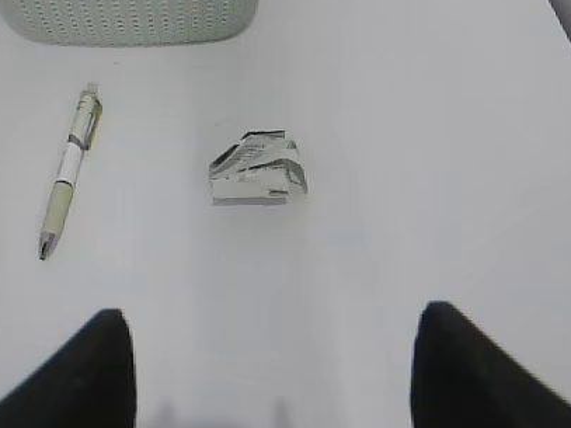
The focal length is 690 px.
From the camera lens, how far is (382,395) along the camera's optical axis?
1.153ft

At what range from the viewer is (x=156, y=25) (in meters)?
0.494

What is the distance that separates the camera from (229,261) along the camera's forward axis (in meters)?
0.397

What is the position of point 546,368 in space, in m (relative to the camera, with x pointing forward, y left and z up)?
(0.364, -0.137, -0.081)

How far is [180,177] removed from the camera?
435 mm

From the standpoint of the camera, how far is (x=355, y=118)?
0.471m

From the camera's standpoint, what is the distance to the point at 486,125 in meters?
0.472

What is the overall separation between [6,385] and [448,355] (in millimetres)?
305

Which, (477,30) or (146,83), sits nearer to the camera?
(146,83)

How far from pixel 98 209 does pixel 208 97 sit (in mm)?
117

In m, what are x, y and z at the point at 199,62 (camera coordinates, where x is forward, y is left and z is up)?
(0.502, 0.062, 0.110)

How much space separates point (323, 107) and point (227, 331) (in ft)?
0.605

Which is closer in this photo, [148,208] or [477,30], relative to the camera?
[148,208]

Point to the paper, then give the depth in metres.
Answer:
(257, 170), 0.430 metres

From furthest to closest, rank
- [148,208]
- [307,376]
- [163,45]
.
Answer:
1. [163,45]
2. [148,208]
3. [307,376]

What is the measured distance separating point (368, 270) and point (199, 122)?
15.7 cm

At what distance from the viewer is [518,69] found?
0.508 metres

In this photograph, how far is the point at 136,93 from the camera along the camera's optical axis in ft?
1.576
